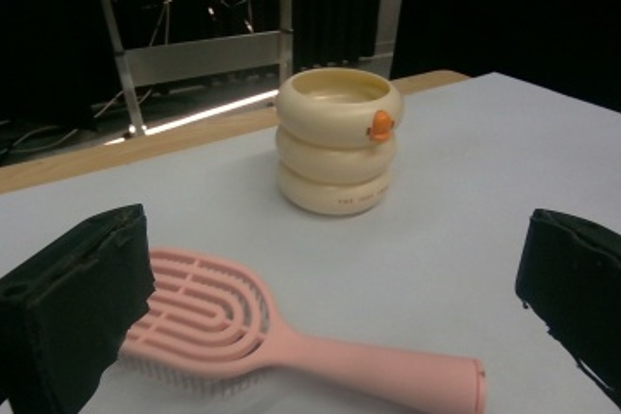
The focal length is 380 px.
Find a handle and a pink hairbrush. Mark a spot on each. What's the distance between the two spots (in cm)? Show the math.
Handle: at (428, 382), depth ≈ 17.6 cm
Pink hairbrush: at (213, 332), depth ≈ 19.9 cm
Offset in the image plane ≈ 10.8 cm
Depth offset = 19.9 − 17.6 = 2.3 cm
Total distance = √(offset in the image plane² + depth offset²) = √(10.8² + 2.3²) = 11.0 cm
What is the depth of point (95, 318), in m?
0.068
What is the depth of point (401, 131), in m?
0.451
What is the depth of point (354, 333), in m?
0.231
